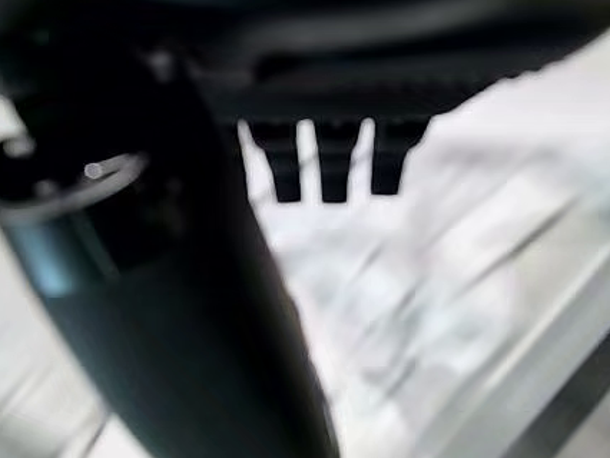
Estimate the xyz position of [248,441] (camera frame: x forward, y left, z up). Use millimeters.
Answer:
(79, 10, -38)

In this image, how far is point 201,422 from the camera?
0.07 metres

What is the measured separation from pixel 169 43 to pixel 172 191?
0.061ft

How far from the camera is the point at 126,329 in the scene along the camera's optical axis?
0.207ft

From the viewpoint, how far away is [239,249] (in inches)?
2.60

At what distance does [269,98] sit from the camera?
0.07m

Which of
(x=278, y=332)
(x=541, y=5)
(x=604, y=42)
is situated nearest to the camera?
(x=541, y=5)

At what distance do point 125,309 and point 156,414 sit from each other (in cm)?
2.2

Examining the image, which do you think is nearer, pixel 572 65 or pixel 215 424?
pixel 215 424

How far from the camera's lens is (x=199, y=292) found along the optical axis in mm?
63

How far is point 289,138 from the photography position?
105mm

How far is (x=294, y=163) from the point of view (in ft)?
0.39

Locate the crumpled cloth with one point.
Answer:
(438, 251)

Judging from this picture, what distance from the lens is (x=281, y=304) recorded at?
7.6 cm

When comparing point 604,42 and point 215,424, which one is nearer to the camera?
point 215,424

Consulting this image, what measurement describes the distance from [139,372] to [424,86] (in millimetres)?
62

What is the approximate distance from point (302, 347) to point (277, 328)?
0.01 metres

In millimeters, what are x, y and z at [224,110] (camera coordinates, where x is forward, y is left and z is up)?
(74, 14, 20)
